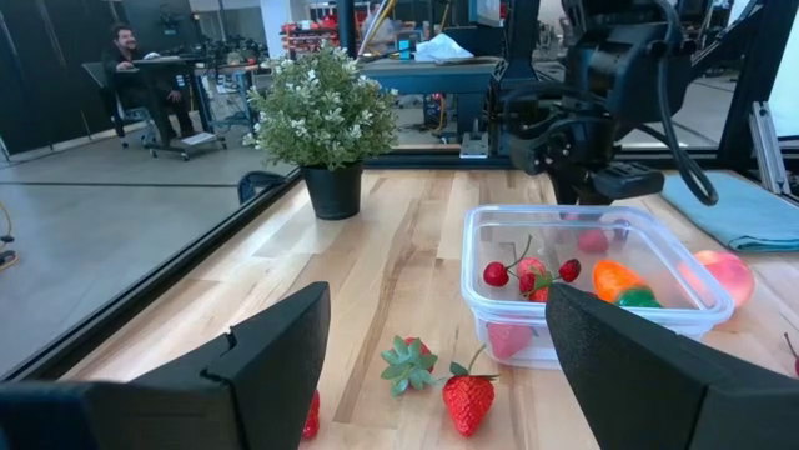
In the camera image, if the gripper moves a little to the left, is it moving away from or toward the potted plant? Answer: Toward
If the camera's far clipping plane were pulled steadily inward, which of the strawberry at pixel column 508, row 336 or the potted plant would get clipped first? Answer: The potted plant
Does the strawberry at pixel column 508, row 336 fall short of being as close to the camera as the potted plant? Answer: No
If the camera photo were rotated 360 degrees, which side of the potted plant would the small red fruit at pixel column 495, row 274 appear on: right or left? Answer: Right
